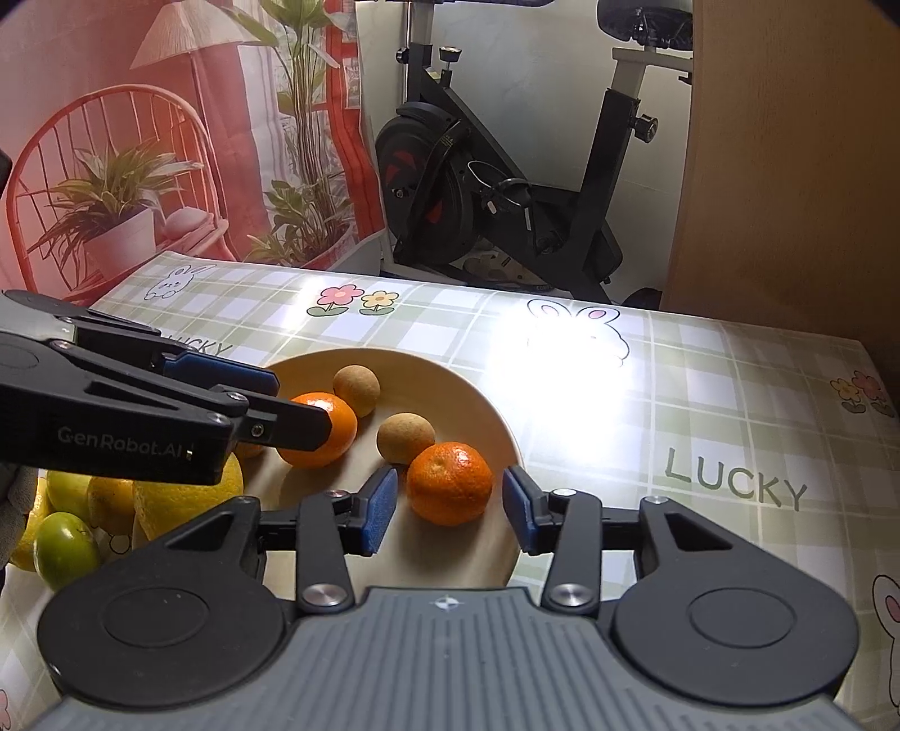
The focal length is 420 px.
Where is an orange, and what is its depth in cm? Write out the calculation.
Location: (448, 481)
Opposite edges: (408, 470), (489, 497)
Size in pixels = √((489 − 408)² + (497 − 470)²) = 85 px
Actual size ≈ 3.5 cm
Depth = focal length × actual size ÷ size in pixels = 420 × 3.5 ÷ 85 = 17.3 cm
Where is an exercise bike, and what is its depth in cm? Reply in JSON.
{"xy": [451, 189], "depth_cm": 99.7}
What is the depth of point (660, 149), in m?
0.84
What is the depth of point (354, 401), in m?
0.21
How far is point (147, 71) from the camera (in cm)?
41.8
